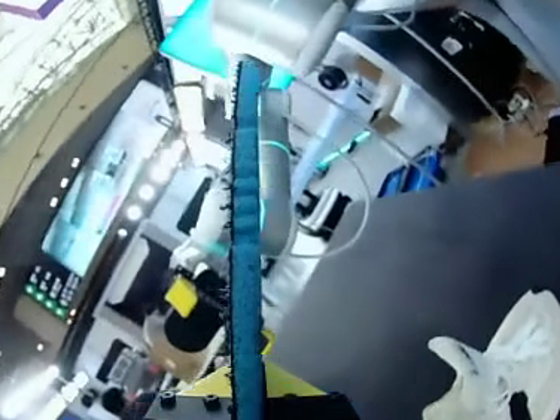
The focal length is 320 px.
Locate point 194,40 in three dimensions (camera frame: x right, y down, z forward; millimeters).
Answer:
(-382, -813, 1303)

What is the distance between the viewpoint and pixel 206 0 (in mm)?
1265

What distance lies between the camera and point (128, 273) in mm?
6000

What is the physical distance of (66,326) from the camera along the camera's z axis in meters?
5.31

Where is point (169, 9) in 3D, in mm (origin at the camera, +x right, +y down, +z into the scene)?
(-1361, -2683, 3350)

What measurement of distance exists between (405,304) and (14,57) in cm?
557.1

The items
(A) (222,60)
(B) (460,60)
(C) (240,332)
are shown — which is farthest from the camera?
(B) (460,60)

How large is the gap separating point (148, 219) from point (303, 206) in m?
4.00

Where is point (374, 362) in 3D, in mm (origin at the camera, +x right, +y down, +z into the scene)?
(183, 278, 520)

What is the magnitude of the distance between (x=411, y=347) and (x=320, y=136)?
237.0 centimetres

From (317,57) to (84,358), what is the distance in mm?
7360

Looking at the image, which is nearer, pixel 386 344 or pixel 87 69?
pixel 386 344

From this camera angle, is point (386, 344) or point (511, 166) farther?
point (511, 166)

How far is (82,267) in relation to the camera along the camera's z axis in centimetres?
554.9

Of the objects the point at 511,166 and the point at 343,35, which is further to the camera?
the point at 343,35

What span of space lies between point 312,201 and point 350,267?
269.1 cm

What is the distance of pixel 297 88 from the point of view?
417.7cm

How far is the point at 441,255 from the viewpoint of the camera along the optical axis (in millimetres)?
535

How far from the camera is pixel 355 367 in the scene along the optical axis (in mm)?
561

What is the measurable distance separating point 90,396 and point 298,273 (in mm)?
5344

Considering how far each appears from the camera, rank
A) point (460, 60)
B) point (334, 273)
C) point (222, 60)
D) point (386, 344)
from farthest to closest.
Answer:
point (460, 60)
point (222, 60)
point (334, 273)
point (386, 344)

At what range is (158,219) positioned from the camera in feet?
20.47

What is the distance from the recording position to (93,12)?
3.83 m
